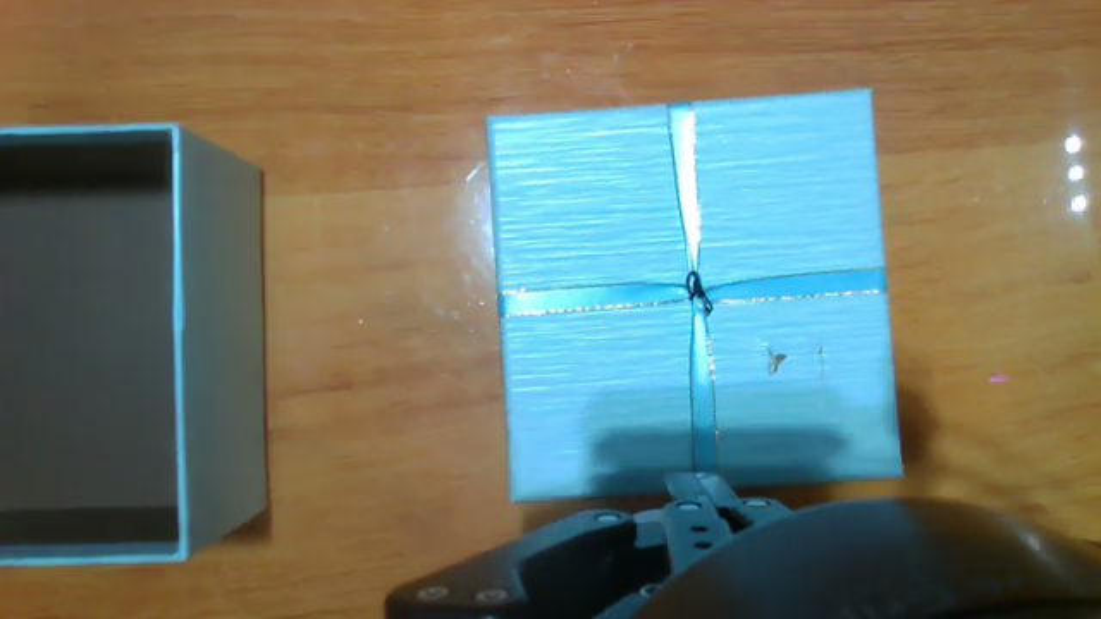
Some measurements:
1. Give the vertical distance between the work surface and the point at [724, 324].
35 millimetres.
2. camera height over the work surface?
312 millimetres.
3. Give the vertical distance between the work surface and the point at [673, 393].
35 millimetres.
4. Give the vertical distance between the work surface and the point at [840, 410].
35 millimetres.
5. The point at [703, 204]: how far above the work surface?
35 millimetres.
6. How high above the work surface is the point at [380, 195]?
0 millimetres.
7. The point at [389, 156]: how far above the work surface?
0 millimetres.
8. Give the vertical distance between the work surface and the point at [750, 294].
35 millimetres.
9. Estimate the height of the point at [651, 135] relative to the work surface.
35 millimetres.
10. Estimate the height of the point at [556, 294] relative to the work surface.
34 millimetres.
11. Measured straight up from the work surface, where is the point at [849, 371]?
35 millimetres.
